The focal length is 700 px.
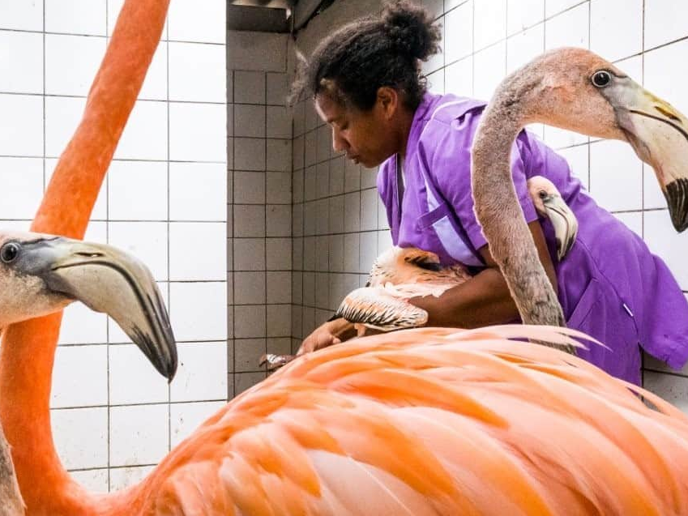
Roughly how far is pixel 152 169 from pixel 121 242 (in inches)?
9.2

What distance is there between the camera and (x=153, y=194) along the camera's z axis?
206 cm

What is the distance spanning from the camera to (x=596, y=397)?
74 cm

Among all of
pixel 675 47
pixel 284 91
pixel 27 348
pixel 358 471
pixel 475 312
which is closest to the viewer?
pixel 358 471

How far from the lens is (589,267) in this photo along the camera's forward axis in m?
1.39

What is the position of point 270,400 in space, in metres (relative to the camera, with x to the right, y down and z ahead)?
(-0.08, 0.16, 0.79)

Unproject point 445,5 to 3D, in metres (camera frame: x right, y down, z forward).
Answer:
(0.34, -0.86, 2.41)

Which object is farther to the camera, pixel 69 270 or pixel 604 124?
pixel 604 124

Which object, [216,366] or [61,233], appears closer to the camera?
[61,233]

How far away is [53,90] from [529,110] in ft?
4.64

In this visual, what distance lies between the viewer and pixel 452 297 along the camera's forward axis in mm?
1265

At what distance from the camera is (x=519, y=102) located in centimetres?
113

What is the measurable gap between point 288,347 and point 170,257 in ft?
7.61

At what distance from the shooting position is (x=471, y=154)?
3.93 ft

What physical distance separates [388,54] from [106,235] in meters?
0.96

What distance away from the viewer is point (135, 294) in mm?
674

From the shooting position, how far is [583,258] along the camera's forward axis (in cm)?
139

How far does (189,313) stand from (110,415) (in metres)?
0.37

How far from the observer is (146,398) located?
206 centimetres

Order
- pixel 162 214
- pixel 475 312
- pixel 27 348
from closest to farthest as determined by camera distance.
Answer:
pixel 27 348 → pixel 475 312 → pixel 162 214

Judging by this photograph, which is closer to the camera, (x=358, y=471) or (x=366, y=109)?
(x=358, y=471)

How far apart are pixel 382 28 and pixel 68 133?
95 centimetres

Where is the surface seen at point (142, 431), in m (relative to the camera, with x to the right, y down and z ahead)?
(-0.60, 0.52, 2.06)
